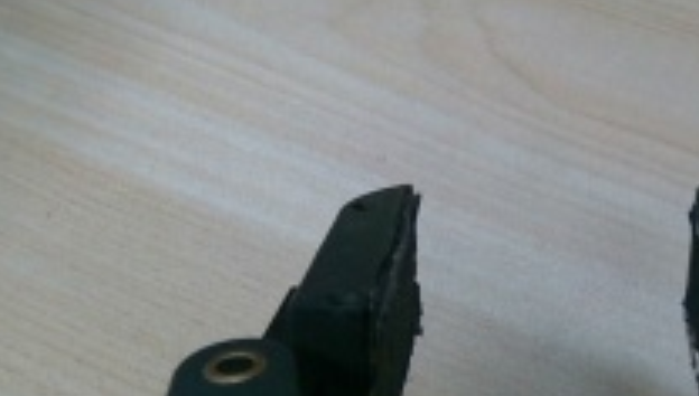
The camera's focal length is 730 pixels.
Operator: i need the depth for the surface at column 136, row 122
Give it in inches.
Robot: Roughly 6.5 inches.
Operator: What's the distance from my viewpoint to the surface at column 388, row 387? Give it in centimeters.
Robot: Roughly 7.7 centimeters.
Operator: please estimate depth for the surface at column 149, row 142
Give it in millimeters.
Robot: Roughly 162 millimeters.
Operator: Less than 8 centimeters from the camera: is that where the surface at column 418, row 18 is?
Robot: No.
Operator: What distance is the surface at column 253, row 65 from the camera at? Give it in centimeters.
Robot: Roughly 16.8 centimeters.
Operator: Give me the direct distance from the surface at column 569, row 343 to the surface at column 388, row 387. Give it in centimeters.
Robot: Roughly 5.7 centimeters.
